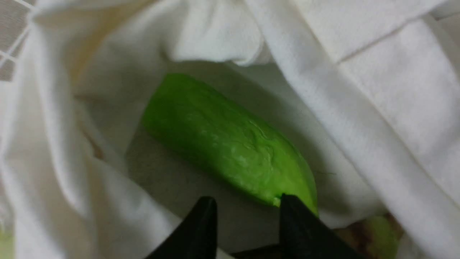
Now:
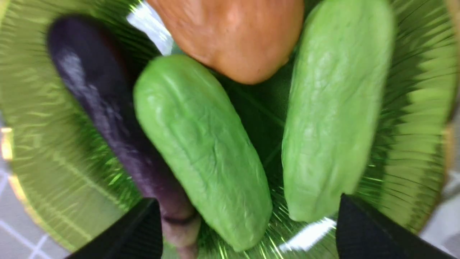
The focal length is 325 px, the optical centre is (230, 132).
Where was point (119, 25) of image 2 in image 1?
out of view
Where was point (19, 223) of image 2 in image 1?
out of view
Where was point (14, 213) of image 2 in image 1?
out of view
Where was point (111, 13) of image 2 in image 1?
out of view
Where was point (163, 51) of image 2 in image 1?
out of view
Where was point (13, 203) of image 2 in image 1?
out of view
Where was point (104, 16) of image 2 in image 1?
out of view
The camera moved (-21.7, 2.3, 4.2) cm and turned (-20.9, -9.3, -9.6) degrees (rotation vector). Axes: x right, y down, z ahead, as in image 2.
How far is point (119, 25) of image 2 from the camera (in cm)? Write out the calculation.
Same point in image 1: out of view, so can't triangulate
Depth by eye ~ 21.0 cm
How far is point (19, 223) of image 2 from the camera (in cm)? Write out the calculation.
Same point in image 1: out of view, so can't triangulate
Depth by eye ~ 27.1 cm
